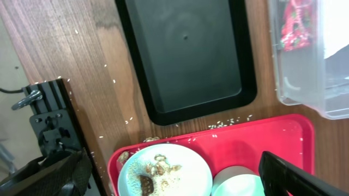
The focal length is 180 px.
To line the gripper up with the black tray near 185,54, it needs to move 2 cm to the right.
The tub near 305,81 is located 27 cm from the end effector's fingertips.
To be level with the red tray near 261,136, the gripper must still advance 22 cm.
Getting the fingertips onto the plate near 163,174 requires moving 2 cm to the left, 22 cm down and 18 cm forward.
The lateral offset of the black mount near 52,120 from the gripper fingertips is 22 cm to the left.
